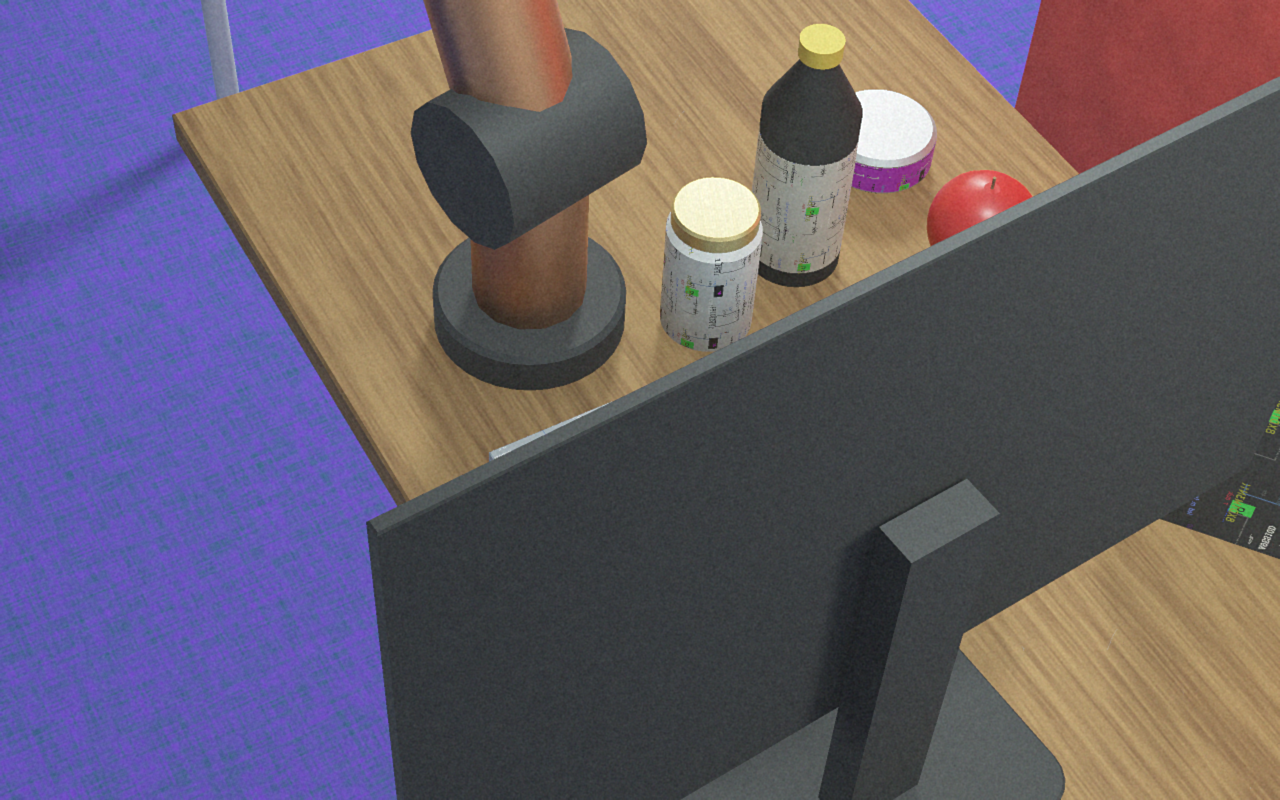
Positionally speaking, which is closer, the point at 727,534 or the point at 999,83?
the point at 727,534

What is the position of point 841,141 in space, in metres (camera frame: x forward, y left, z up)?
(1.339, -0.135, 0.173)

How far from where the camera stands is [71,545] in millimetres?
2054

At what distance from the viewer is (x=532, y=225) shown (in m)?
1.253

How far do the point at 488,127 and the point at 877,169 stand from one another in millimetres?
381

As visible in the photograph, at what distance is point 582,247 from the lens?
1.332 metres

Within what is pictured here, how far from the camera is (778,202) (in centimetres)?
138.4

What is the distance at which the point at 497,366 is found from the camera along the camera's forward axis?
135.1 centimetres

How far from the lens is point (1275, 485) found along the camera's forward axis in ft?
4.126

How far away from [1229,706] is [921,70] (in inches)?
23.54

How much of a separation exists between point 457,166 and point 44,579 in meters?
0.975

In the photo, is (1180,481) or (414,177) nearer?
(1180,481)

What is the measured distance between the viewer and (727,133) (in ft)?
5.063

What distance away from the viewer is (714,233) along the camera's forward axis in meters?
1.314

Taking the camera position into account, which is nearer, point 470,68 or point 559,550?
point 559,550

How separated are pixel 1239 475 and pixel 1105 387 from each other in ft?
0.975

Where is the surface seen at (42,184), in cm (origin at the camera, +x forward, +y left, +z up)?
(238.1, 71.1, 25.7)
